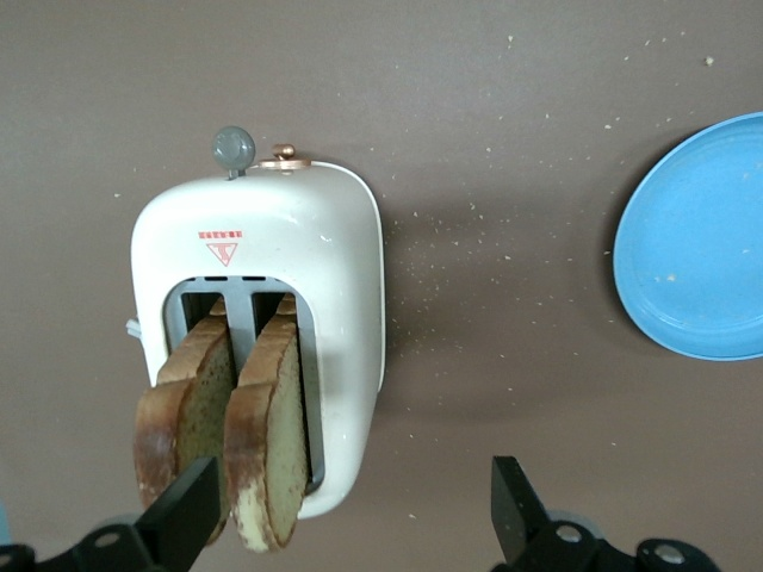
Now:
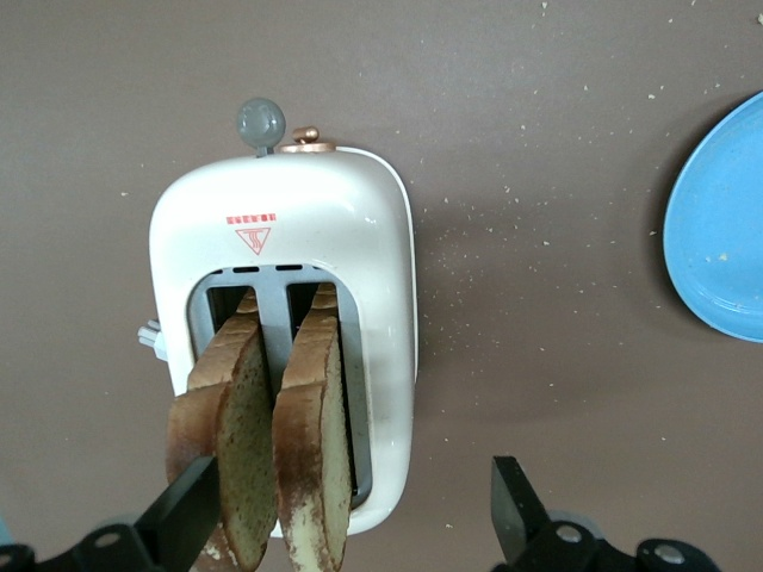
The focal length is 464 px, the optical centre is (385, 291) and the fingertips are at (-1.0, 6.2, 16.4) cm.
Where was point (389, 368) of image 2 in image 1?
[341, 370]
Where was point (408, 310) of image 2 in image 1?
[368, 317]
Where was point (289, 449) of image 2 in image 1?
[237, 439]
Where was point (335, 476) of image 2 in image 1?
[286, 464]
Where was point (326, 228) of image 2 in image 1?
[285, 246]
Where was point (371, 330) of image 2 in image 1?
[325, 336]
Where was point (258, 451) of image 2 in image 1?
[220, 439]
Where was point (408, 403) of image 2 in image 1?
[362, 402]
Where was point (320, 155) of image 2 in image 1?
[289, 176]
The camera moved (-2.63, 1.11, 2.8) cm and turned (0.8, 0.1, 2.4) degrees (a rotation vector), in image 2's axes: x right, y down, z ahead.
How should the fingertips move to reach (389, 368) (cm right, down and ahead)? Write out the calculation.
Same point in image 1: (341, 370)
Lens distortion: small
Without the rotation = (341, 370) rotated by (-0.8, -0.1, -2.4) degrees = (344, 378)
Shift in x = 344 - 389 = -45 px
Pixels from centre = 344 - 385 = -41 px
Depth = (focal length · move right - pixels from centre · move ahead) / shift = (464 · (-2.63) - (-41) · 2.8) / (-45) = (-1220.32 - (-114.8)) / (-45) = -1105.52 / (-45) = 24.6 cm
Right of the camera = (x - centre x) · depth / focal length = (389 - 385) · 24.6 / 464 = 0.2 cm
Down from the camera = (y - centre y) · depth / focal length = (368 - 291) · 24.6 / 464 = 4.1 cm
From the fingertips = (right, down, depth) - fingertips = (0.2, 4.1, 24.6) - (-1.0, 6.2, 16.4) = (1.2, -2.1, 8.2) cm
If I closed now, would that point be between the fingertips? no
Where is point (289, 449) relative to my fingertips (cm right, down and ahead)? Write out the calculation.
Same point in image 1: (237, 439)
Lens distortion: small
Without the rotation = (237, 439) rotated by (-0.8, -0.1, -2.4) degrees = (242, 452)
Shift in x = 242 - 289 = -47 px
Pixels from centre = 242 - 385 = -143 px
Depth = (focal length · move right - pixels from centre · move ahead) / shift = (464 · (-2.63) - (-143) · 2.8) / (-47) = (-1220.32 - (-400.4)) / (-47) = -819.92 / (-47) = 17.4 cm
Right of the camera = (x - centre x) · depth / focal length = (289 - 385) · 17.4 / 464 = -3.6 cm
Down from the camera = (y - centre y) · depth / focal length = (449 - 291) · 17.4 / 464 = 5.9 cm
From the fingertips = (right, down, depth) - fingertips = (-3.6, 5.9, 17.4) - (-1.0, 6.2, 16.4) = (-2.6, -0.3, 1.0) cm
If I closed now, would that point be between the fingertips? maybe
